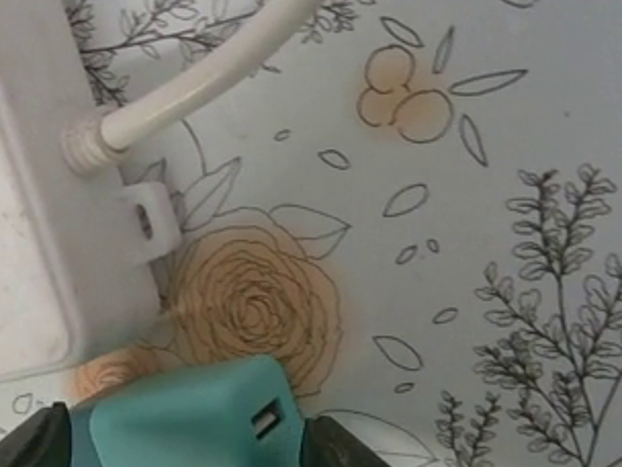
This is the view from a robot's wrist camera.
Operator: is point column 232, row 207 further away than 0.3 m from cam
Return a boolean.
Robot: False
